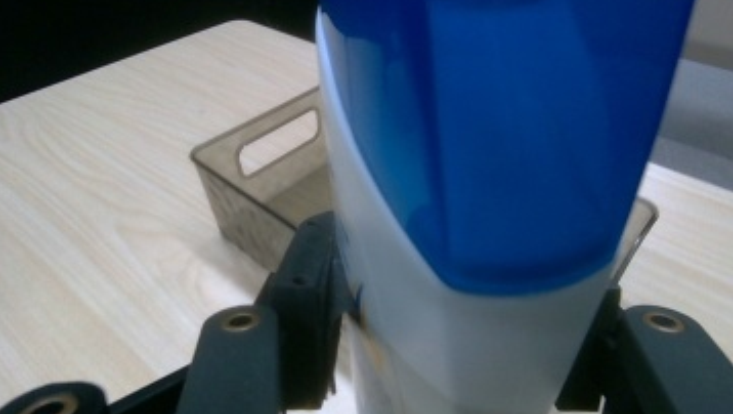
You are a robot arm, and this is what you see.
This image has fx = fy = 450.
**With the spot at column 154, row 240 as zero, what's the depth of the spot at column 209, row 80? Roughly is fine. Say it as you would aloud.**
One hundred ninety-six millimetres

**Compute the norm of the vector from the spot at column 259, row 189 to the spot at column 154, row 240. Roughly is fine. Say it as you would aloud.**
Eighty-nine millimetres

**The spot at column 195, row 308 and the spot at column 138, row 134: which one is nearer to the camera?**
The spot at column 195, row 308

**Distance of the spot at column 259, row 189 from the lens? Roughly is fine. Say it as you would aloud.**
Three hundred sixty-eight millimetres

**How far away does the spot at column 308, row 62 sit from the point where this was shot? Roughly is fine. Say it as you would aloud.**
Five hundred eighty-one millimetres

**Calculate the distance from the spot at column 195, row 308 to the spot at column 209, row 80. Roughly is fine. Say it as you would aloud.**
Three hundred thirty-eight millimetres

